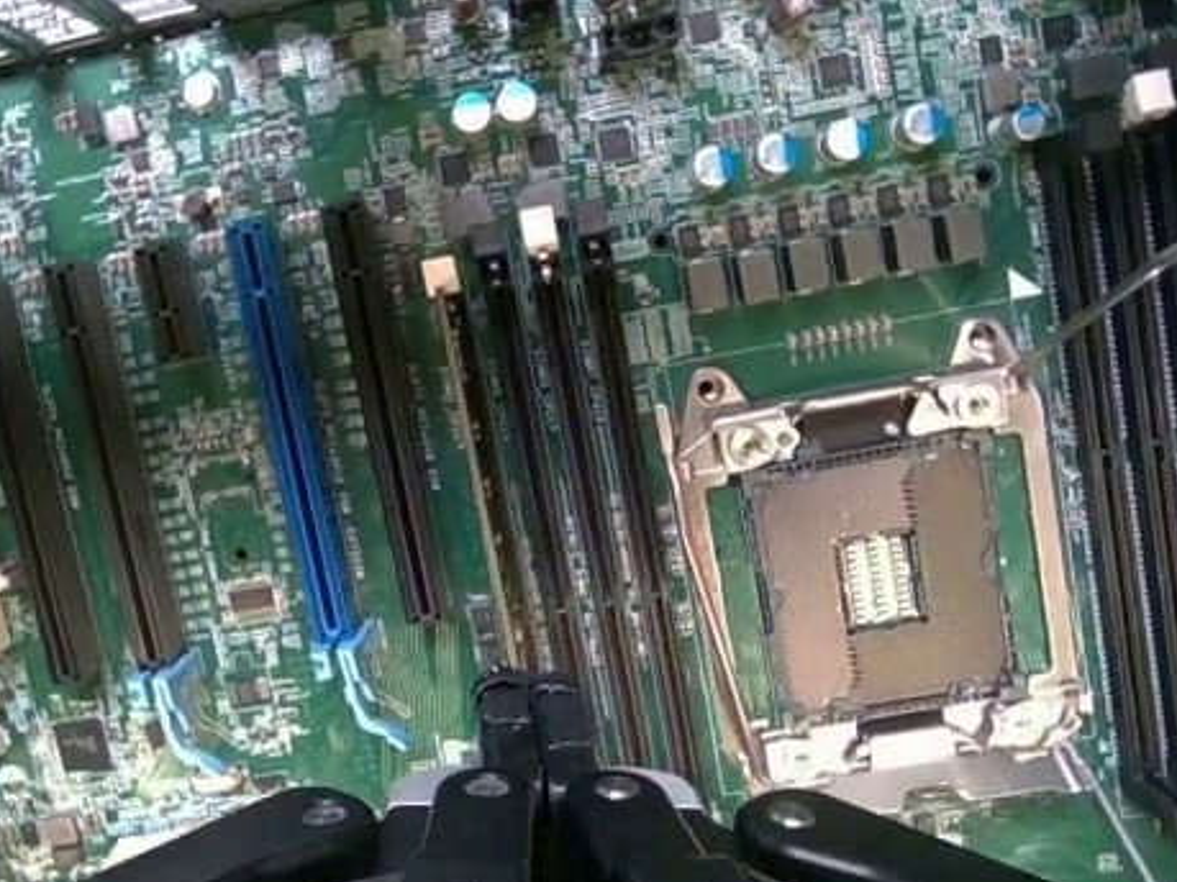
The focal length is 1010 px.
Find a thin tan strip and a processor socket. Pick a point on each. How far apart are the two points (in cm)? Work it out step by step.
Thin tan strip: pixel (470, 460), depth: about 21.5 cm
Processor socket: pixel (885, 562), depth: about 21.4 cm
Difference across the image: about 9.1 cm
Depth difference = 21.5 - 21.4 = 0.1 cm
Distance = sqrt(difference across the image^2 + depth difference^2) = sqrt(9.1^2 + 0.1^2) = 9.1 cm
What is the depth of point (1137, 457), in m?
0.206
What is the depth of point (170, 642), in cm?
22.2
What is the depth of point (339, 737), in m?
0.228
